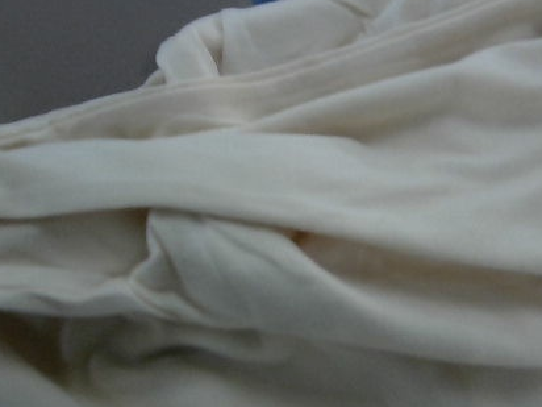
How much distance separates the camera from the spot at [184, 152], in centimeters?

16.5 centimeters

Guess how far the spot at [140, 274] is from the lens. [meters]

0.162 meters

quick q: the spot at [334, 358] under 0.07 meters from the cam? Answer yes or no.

no

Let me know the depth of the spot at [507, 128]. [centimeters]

17.1 centimeters

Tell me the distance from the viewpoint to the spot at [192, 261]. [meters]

0.157 meters

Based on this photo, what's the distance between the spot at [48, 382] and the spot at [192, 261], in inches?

2.2 inches

